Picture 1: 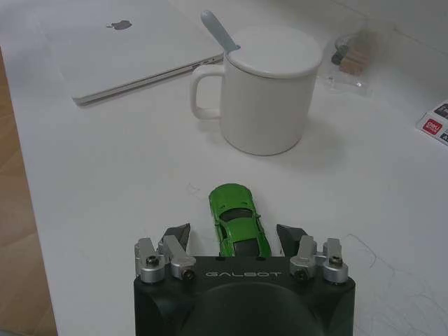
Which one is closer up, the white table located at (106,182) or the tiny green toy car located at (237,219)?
tiny green toy car
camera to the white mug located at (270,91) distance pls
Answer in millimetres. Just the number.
226
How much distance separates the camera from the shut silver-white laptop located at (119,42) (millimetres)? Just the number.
407
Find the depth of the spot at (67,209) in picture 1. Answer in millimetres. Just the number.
243
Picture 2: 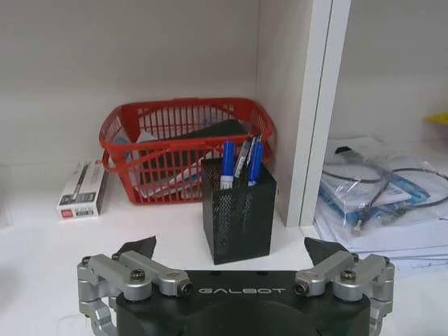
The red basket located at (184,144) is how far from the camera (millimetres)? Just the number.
413
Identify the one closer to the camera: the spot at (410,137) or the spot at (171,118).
spot at (171,118)
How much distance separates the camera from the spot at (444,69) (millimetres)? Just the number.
608
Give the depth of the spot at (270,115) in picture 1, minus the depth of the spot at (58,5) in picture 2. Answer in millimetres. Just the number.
-235
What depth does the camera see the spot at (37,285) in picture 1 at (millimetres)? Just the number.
886
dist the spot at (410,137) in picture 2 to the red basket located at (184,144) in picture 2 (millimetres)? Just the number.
520
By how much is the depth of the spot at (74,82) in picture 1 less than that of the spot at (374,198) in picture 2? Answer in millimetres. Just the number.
91
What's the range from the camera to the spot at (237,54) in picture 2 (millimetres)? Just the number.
548
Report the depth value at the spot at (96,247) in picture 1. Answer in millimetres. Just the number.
221
